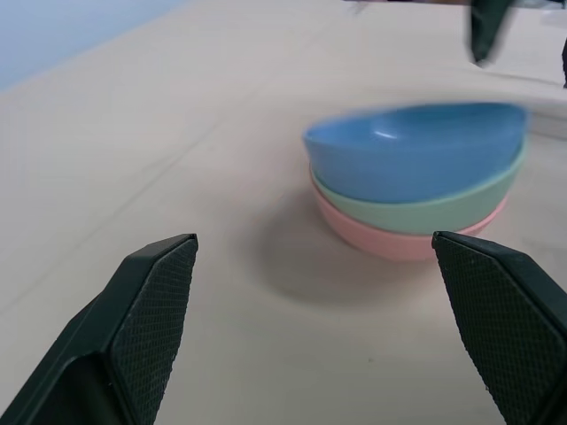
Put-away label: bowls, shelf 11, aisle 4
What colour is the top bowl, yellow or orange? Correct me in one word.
Blue
Estimate the distance between the camera and the pink bowl at (389, 243). I need it in centimetres. Round it. Tell me briefly.
Somewhere near 23 cm.
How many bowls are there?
There are three bowls.
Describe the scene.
A stack of blue, green and pink bowls sits on a pale surface, with the blue one tilted on top. Two dark, textured gripper fingers reach in from the lower corners. Some blurry dark shapes are visible at the upper right.
What depth does the camera see the green bowl at (426, 212) at (centimetres)? Round it. Tell me briefly.
20 cm.
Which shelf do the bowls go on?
The bowls go on shelf 11.
With the spot at pixel (168, 361) as zero, what's the depth of the spot at pixel (54, 286) (centimetres)? Round it. Tell me briefly.
My estimate is 21 cm.
